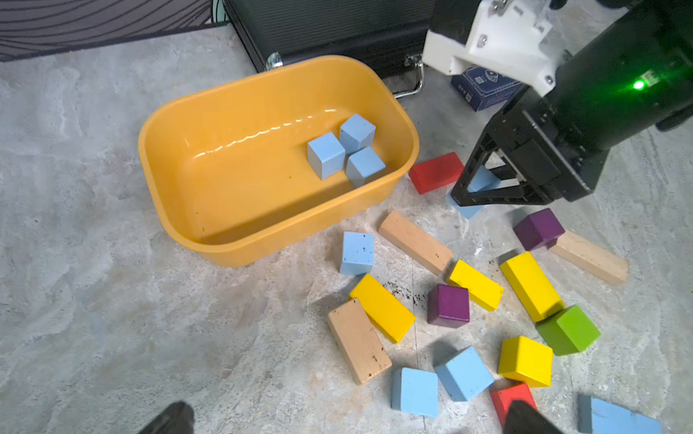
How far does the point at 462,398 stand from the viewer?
0.247 m

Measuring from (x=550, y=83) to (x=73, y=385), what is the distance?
40.3 cm

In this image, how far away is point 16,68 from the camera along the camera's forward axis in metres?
0.395

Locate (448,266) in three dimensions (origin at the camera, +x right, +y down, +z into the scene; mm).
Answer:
(106, 49, 323)

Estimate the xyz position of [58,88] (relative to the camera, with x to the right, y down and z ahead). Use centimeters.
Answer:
(-34.8, -14.4, 38.8)

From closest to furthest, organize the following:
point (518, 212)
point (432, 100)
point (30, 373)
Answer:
point (30, 373) → point (518, 212) → point (432, 100)

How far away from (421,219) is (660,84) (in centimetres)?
21.8

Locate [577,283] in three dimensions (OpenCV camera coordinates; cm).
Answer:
(24.5, 6.7, 32.8)

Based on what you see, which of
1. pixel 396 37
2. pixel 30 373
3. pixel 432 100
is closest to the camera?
pixel 30 373

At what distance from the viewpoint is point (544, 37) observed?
0.657 feet

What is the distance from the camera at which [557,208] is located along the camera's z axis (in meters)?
0.371

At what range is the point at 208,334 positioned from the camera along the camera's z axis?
27.4cm

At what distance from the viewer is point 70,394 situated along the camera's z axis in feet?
0.802

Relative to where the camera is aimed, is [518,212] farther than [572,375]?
Yes

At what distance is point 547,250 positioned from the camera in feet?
1.127

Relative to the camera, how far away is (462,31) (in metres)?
0.212

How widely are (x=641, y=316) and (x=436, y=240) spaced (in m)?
0.226

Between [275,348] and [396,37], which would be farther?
[396,37]

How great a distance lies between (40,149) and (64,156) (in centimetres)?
2.8

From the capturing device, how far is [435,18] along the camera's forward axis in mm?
218

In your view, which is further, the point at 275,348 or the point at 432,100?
the point at 432,100

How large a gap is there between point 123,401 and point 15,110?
34.4cm

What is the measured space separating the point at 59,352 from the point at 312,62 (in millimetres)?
342
